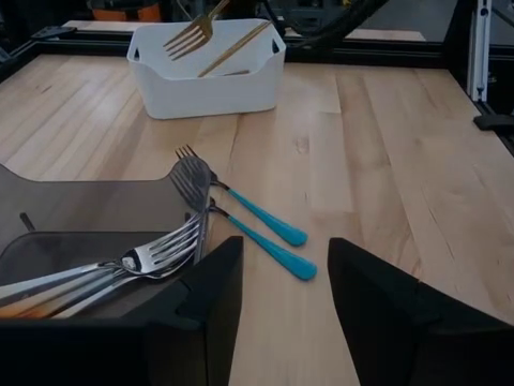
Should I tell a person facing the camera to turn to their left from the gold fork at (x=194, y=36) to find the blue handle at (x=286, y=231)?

Yes

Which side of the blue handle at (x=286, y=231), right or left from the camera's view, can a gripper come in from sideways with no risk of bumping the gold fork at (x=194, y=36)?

Right

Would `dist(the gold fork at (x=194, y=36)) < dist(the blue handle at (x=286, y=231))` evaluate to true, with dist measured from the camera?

No

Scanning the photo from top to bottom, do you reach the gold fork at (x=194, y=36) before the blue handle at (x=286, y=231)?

Yes

